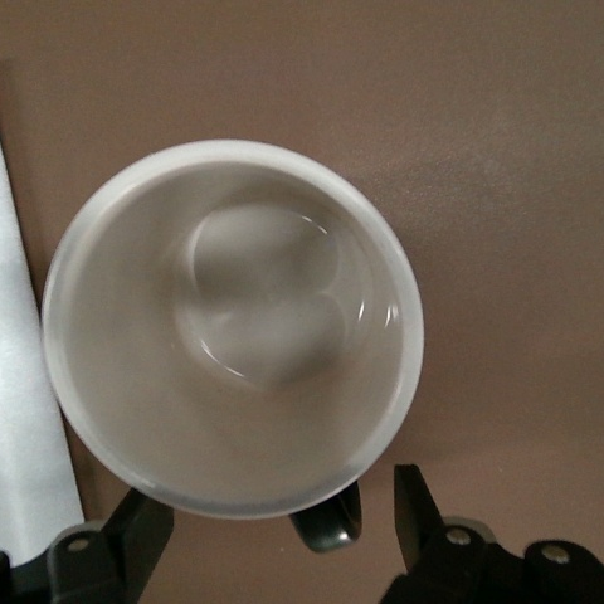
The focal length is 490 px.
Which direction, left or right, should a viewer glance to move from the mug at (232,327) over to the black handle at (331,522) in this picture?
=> Right.
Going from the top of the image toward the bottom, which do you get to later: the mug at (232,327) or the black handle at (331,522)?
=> The black handle.
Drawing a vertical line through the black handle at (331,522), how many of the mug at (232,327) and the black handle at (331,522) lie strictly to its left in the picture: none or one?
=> One.
